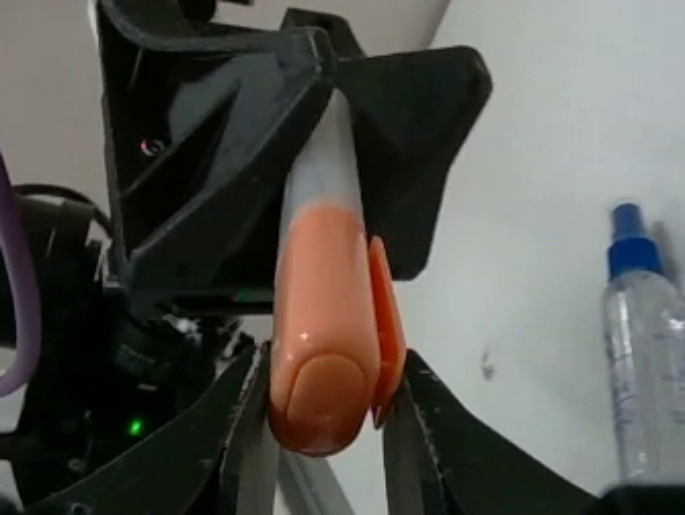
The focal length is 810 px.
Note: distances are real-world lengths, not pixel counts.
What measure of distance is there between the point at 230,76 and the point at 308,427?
0.098 metres

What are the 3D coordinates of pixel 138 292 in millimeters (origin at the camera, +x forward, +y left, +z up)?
(201, 51, -9)

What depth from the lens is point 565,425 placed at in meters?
0.383

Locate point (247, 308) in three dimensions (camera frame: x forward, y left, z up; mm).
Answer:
(222, 26, -14)

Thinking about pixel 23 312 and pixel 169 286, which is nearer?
pixel 169 286

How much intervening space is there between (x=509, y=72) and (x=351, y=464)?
0.954 ft

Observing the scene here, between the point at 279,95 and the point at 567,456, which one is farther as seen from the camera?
the point at 567,456

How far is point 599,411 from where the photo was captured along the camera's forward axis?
366mm

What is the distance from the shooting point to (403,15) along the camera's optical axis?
0.687m

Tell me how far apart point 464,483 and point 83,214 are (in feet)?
0.769

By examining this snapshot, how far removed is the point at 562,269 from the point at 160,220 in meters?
0.277

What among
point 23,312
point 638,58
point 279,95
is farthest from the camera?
point 638,58

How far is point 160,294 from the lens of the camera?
20.2 centimetres

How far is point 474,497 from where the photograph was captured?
0.256 ft

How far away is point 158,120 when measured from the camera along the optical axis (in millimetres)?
219

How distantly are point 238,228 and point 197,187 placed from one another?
0.021 meters

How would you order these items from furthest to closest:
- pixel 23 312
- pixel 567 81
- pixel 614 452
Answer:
pixel 567 81 > pixel 614 452 > pixel 23 312

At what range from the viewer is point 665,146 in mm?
386

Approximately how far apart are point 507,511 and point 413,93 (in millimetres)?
129

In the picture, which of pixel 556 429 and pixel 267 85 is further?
pixel 556 429

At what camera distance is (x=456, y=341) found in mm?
497

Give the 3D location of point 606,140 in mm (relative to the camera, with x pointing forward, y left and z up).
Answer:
(430, -140, 62)

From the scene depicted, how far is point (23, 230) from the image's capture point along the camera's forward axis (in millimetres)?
268
